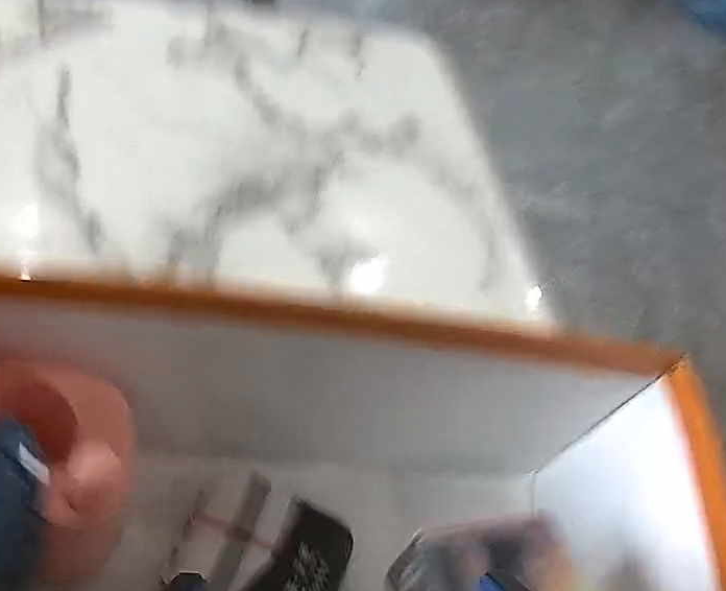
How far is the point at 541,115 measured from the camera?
4.494 ft

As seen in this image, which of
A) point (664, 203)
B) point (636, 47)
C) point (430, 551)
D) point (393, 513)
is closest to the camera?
point (430, 551)

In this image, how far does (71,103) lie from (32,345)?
0.22m

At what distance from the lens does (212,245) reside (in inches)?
14.66

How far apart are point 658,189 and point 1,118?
4.185 feet

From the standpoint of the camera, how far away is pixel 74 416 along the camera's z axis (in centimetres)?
21.8

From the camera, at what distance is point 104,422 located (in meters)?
0.22

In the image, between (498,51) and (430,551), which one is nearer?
(430,551)

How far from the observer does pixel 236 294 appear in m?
0.22

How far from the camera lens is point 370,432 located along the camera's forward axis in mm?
299

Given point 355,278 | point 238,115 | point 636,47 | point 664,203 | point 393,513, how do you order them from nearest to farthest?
point 393,513
point 355,278
point 238,115
point 664,203
point 636,47

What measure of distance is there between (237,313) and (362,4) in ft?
4.14

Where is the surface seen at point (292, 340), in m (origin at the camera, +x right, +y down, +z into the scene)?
(-0.022, 0.014, 0.238)

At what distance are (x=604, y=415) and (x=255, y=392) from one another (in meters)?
0.15

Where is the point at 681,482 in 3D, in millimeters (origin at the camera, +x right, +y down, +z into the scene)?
(120, 67, 268)

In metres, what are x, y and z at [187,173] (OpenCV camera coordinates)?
(-0.090, -0.064, 0.394)

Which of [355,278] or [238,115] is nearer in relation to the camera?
[355,278]

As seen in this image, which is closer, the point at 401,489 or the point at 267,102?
the point at 401,489

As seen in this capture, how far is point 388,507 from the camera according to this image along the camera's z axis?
0.32m

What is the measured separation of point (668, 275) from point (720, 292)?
13.5cm

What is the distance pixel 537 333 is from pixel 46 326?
0.16 m

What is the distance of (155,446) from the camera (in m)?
0.28

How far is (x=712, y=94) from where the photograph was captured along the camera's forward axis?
182.6cm
